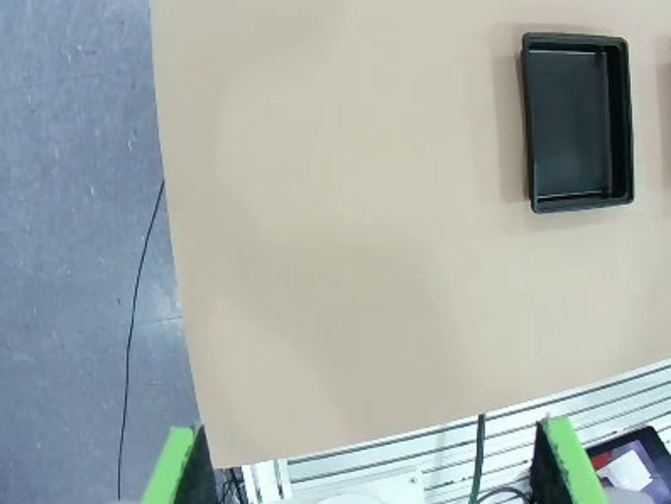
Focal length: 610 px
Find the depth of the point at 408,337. Around 0.625 metres
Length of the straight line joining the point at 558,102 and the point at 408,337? Around 0.305 metres
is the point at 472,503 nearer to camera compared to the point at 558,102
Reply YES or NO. NO
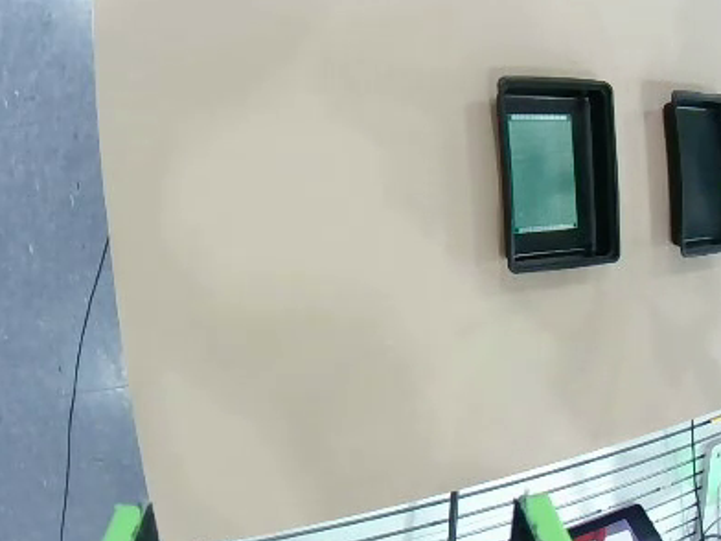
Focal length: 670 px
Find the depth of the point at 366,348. Around 0.613 metres
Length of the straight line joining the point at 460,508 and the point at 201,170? Around 0.549 metres
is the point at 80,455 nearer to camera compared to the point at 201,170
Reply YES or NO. NO
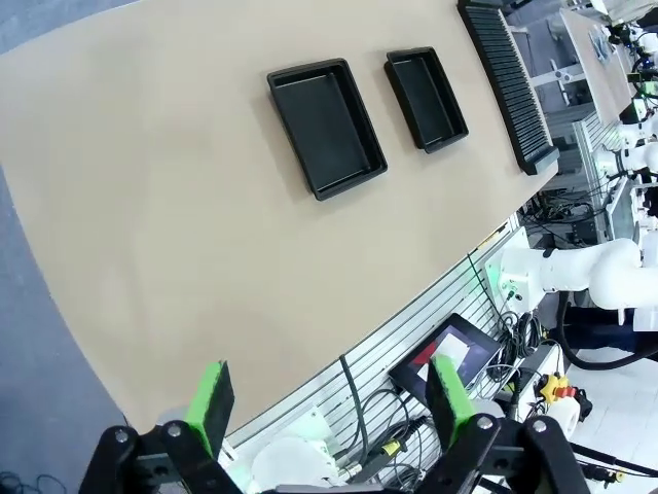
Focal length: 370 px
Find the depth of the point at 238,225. Around 0.469 metres
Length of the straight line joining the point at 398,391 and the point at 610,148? Around 2.015 metres
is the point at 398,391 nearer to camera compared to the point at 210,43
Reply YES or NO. NO
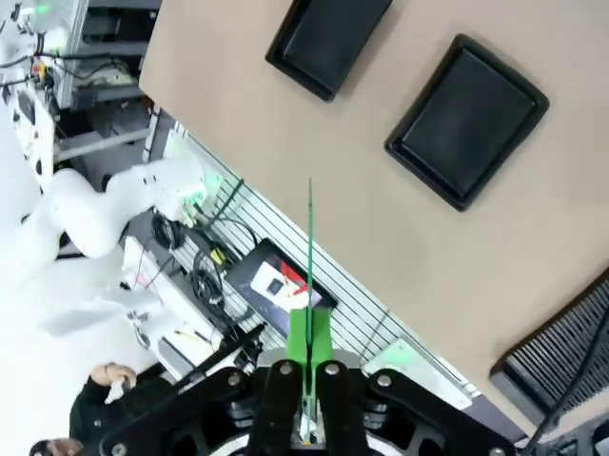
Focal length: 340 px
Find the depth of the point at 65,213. Around 0.611 metres
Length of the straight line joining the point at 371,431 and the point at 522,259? Around 0.423 metres
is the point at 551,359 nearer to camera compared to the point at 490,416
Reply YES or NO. YES
